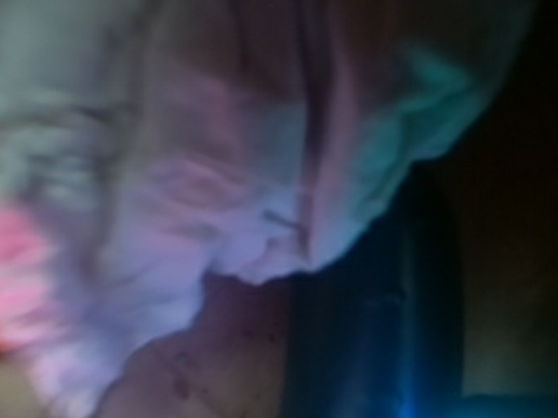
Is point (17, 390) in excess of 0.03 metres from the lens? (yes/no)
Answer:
yes
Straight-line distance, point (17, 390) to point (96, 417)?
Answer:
0.012 metres
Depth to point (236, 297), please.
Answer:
0.082 metres
